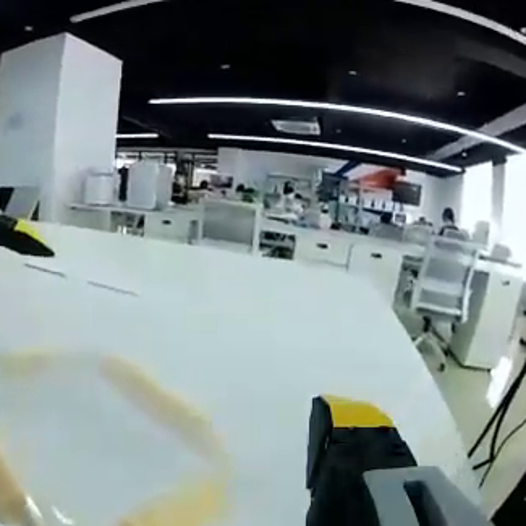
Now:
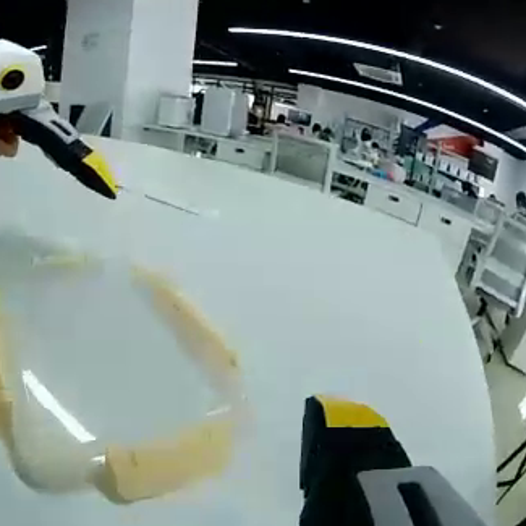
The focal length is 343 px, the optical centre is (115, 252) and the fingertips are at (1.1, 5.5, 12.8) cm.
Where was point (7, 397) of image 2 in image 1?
[16, 491]
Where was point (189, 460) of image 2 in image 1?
[196, 513]
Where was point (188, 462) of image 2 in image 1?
[195, 514]
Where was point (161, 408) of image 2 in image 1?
[154, 477]
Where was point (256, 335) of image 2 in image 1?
[219, 399]
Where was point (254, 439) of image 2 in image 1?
[242, 489]
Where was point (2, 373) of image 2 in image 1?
[4, 468]
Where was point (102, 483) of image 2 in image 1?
out of view
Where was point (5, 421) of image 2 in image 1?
[21, 513]
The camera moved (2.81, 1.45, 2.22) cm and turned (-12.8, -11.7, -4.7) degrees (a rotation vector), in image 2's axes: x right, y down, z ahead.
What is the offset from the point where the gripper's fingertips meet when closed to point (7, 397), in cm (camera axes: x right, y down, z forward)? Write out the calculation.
Same point in image 1: (16, 491)
Lens distortion: too large to triangulate
Depth ~ 16.1 cm
Right of the camera ~ -5.7 cm
Down from the camera ~ 7.6 cm
From the fingertips = (right, down, depth) - fingertips = (-5.7, 7.6, 16.1) - (1.1, 5.5, 12.8) = (-6.8, 2.1, 3.3) cm
Is that point where the fingertips would close? no
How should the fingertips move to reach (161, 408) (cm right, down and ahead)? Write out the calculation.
Same point in image 1: (154, 477)
Lens distortion: large, but it has little effect on this depth
Without the rotation = (154, 477) rotated by (12.8, 11.7, 4.7) degrees = (205, 391)
Parallax in x = 205 - 161 = 44 px
Pixels from centre = 205 - 115 = 90 px
Depth = (focal length * move right - pixels from centre * move ahead) / parallax = (343 * 2.81 - 90 * 2.22) / 44 = (963.83 - 199.8) / 44 = 764.03 / 44 = 17.4 cm
Right of the camera ~ 2.5 cm
Down from the camera ~ 8.6 cm
From the fingertips = (right, down, depth) - fingertips = (2.5, 8.6, 17.4) - (1.1, 5.5, 12.8) = (1.4, 3.1, 4.6) cm
Is that point where the fingertips would close? no
